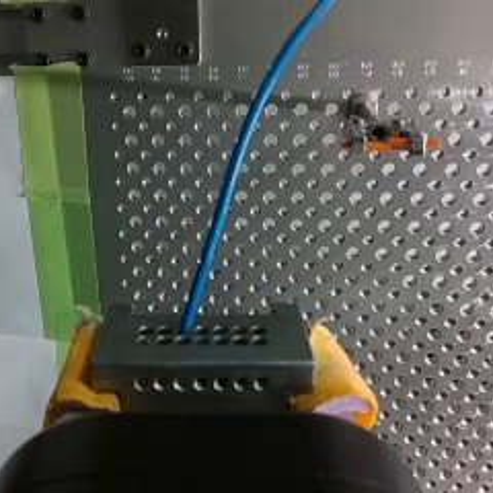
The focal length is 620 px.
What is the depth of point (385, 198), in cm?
43.2
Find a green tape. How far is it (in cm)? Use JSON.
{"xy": [52, 85], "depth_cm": 44.3}
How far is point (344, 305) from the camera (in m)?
0.46
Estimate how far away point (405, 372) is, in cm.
46.7
